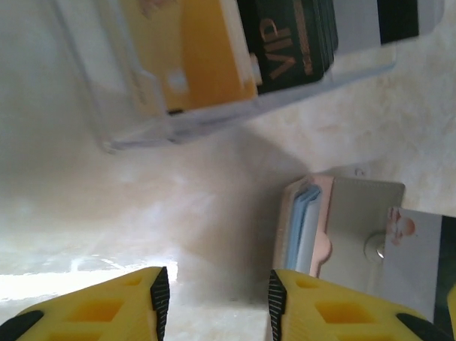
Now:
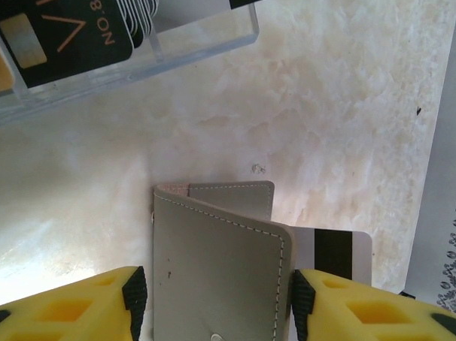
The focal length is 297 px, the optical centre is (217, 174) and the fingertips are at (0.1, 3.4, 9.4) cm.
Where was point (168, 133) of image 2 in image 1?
[294, 136]
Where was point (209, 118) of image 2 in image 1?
[325, 125]
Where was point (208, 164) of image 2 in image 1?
[321, 163]
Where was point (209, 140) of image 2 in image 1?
[323, 143]
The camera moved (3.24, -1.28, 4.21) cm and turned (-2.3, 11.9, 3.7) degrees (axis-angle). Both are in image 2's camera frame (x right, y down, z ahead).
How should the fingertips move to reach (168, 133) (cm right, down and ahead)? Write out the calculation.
Same point in image 1: (294, 136)
Lens distortion: small
Without the rotation = (294, 136) rotated by (2.3, -11.9, -3.7) degrees = (228, 122)
Parallax in x = 228 - 168 = 60 px
Pixels from centre = 228 - 217 = 11 px
Depth = (focal length * move right - pixels from centre * move ahead) / parallax = (297 * 3.24 - 11 * 4.21) / 60 = (962.28 - 46.31) / 60 = 915.97 / 60 = 15.3 cm
Right of the camera = (x - centre x) * depth / focal length = (168 - 217) * 15.3 / 297 = -2.5 cm
Down from the camera = (y - centre y) * depth / focal length = (133 - 174) * 15.3 / 297 = -2.1 cm
From the fingertips = (right, down, depth) - fingertips = (-2.5, -2.1, 15.3) - (0.1, 3.4, 9.4) = (-2.6, -5.5, 5.9) cm
Between the fingers? no
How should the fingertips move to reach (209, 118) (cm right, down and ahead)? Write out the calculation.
Same point in image 1: (325, 125)
Lens distortion: small
Without the rotation = (325, 125) rotated by (2.3, -11.9, -3.7) degrees = (256, 111)
Parallax in x = 256 - 209 = 47 px
Pixels from centre = 256 - 217 = 39 px
Depth = (focal length * move right - pixels from centre * move ahead) / parallax = (297 * 3.24 - 39 * 4.21) / 47 = (962.28 - 164.19) / 47 = 798.09 / 47 = 17.0 cm
Right of the camera = (x - centre x) * depth / focal length = (209 - 217) * 17.0 / 297 = -0.5 cm
Down from the camera = (y - centre y) * depth / focal length = (118 - 174) * 17.0 / 297 = -3.2 cm
From the fingertips = (right, down, depth) - fingertips = (-0.5, -3.2, 17.0) - (0.1, 3.4, 9.4) = (-0.6, -6.6, 7.6) cm
Between the fingers? no
